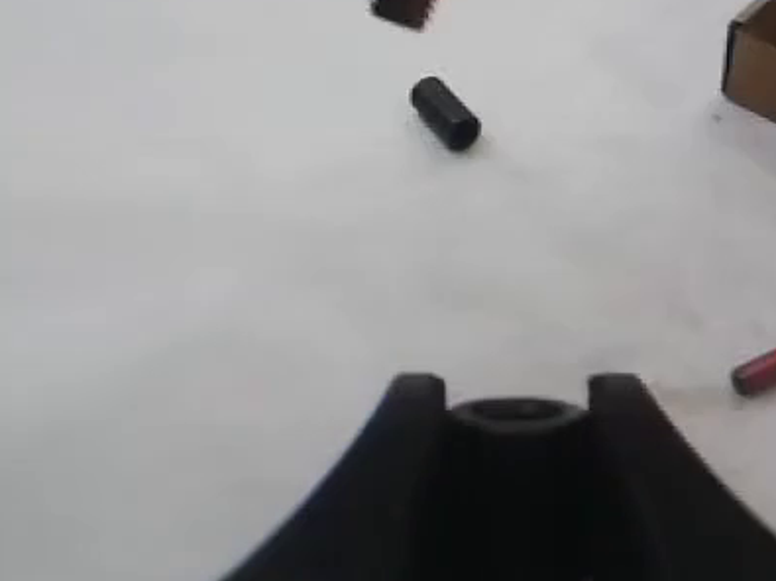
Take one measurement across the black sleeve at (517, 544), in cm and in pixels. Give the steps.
Actual size ~ 1.6 cm
Endpoints: (444, 544), (588, 544)
Size in the image = 588 - 444 = 144 px
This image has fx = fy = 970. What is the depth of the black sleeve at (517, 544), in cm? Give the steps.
Depth = focal length * actual size / size in the image = 970 * 1.6 / 144 = 10.8 cm
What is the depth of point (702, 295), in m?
0.360
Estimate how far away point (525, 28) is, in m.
0.486
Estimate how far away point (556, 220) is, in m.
0.388
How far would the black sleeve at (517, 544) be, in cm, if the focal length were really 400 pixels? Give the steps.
Depth = focal length * actual size / size in the image = 400 * 1.6 / 144 = 4.4 cm
